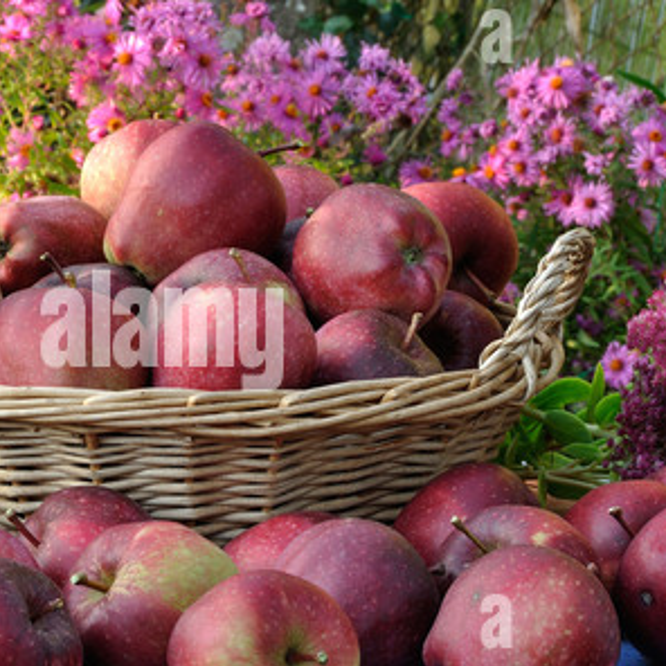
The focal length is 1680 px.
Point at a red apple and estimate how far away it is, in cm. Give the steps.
Pixel: (525, 617)
Edges: (433, 624), (615, 613)
Apparent span = √((615 − 433)² + (624 − 613)²) = 182 px
Real span ≈ 6.5 cm
Depth = focal length × real span ÷ apparent span = 1680 × 6.5 ÷ 182 = 60.0 cm
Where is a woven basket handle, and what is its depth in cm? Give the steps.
Pixel: (543, 309)
Edges: (482, 381), (586, 230)
Apparent span = √((586 − 482)² + (381 − 230)²) = 183 px
Real span ≈ 8.5 cm
Depth = focal length × real span ÷ apparent span = 1680 × 8.5 ÷ 183 = 78.0 cm
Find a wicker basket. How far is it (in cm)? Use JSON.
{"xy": [187, 426], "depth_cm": 71.9}
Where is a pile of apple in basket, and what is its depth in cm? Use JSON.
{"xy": [169, 268], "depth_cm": 85.7}
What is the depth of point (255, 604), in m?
0.58
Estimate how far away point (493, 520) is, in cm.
67.6
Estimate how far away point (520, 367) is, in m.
0.78
